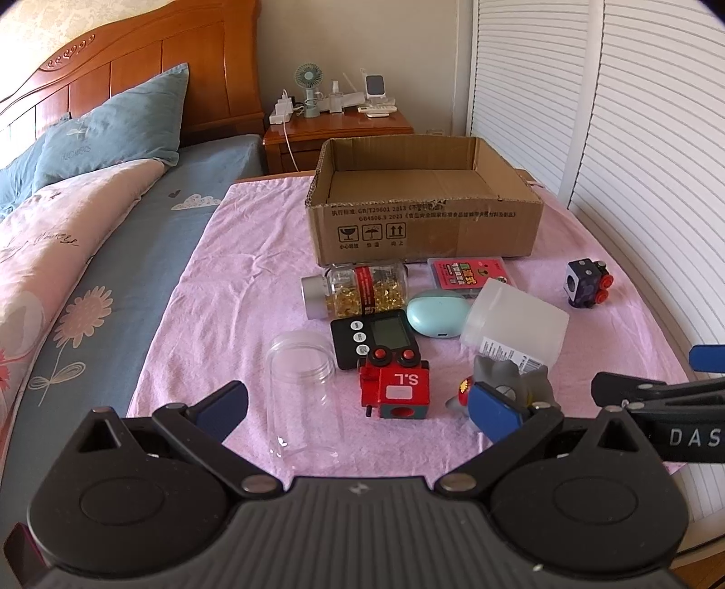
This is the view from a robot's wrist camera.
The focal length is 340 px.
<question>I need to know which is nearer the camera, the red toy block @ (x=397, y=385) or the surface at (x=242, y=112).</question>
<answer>the red toy block @ (x=397, y=385)</answer>
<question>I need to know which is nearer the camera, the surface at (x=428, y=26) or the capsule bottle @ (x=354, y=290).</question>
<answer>the capsule bottle @ (x=354, y=290)</answer>
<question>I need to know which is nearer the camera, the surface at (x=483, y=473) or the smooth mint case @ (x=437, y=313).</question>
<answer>the surface at (x=483, y=473)</answer>
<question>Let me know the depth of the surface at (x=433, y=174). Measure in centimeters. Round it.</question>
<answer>51cm</answer>
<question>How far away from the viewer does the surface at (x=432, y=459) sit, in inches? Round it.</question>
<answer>9in</answer>
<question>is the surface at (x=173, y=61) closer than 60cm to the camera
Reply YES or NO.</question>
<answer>NO</answer>
